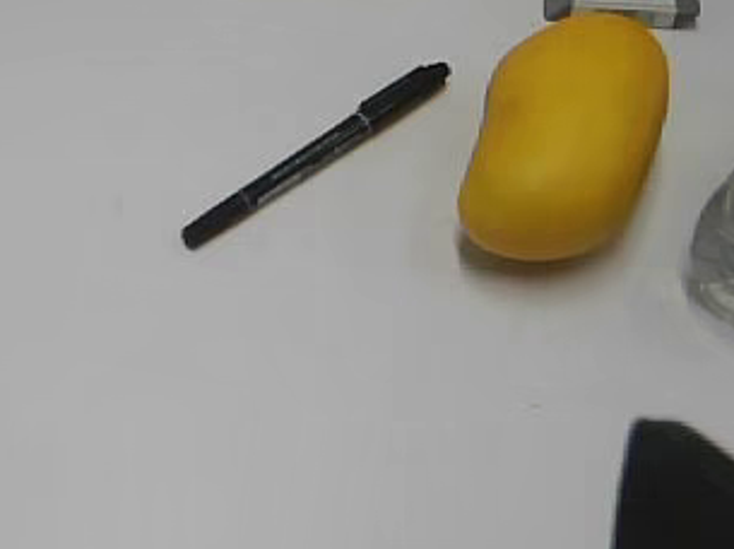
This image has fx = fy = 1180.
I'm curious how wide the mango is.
6.2 cm

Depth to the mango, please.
41.4 cm

